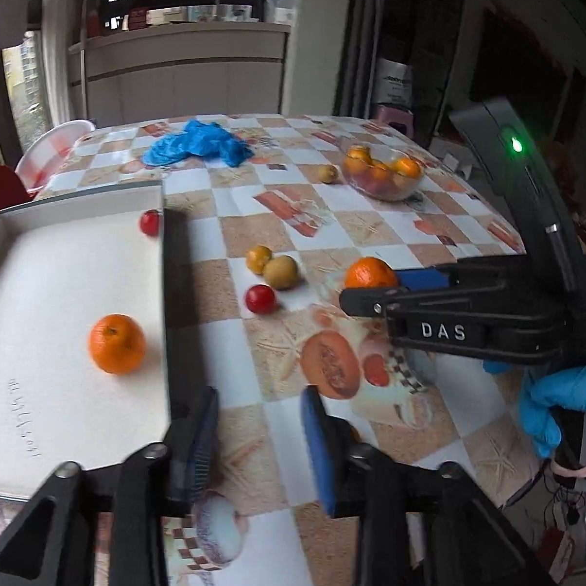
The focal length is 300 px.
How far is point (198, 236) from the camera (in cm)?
27.1
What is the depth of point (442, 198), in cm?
38.0
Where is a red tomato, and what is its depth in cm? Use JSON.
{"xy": [261, 298], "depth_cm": 20.7}
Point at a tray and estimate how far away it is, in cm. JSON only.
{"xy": [15, 396], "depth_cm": 15.1}
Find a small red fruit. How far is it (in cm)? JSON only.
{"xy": [150, 218], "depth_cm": 25.2}
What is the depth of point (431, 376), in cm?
19.3
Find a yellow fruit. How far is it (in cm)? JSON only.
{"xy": [280, 273], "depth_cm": 22.0}
